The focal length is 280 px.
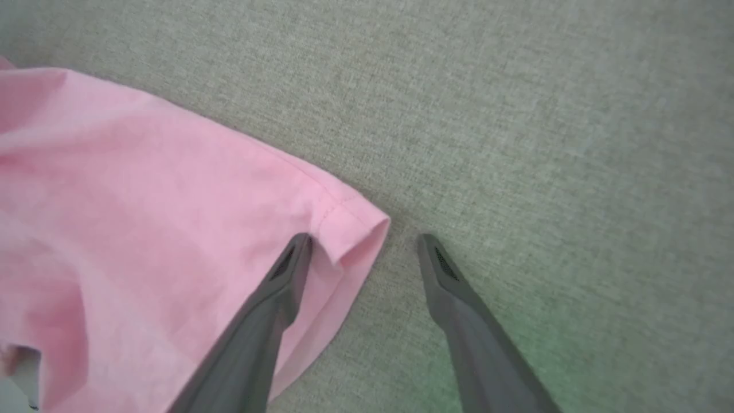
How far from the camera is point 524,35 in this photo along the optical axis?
0.10 meters

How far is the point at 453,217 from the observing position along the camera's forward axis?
0.09 metres

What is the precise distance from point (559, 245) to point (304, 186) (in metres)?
0.09

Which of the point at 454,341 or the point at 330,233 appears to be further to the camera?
the point at 330,233

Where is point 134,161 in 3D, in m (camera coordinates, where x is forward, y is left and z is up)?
(0.113, 0.094, 0.018)

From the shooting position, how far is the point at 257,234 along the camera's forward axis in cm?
10.2

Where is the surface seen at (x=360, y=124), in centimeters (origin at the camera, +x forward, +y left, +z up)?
(10.2, 0.2, 2.9)

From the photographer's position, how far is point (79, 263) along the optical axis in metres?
0.11

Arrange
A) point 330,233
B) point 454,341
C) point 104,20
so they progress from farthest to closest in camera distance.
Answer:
1. point 104,20
2. point 330,233
3. point 454,341

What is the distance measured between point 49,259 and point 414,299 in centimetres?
15.1

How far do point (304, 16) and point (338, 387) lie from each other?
0.463ft

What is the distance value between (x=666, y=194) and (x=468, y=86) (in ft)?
0.23

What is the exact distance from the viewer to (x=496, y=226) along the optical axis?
91 millimetres

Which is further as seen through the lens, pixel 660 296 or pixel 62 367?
pixel 62 367

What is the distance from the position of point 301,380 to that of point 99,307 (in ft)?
0.28

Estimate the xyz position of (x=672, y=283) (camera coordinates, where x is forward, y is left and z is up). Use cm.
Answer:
(8.2, -9.4, -2.4)

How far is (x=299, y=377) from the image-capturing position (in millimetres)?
102

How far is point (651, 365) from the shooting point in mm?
81

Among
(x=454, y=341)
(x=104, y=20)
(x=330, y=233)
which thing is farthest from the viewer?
(x=104, y=20)

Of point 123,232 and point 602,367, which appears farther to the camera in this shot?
point 123,232

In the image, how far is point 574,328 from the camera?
85mm

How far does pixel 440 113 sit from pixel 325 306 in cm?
7.8

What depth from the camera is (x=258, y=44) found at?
114mm
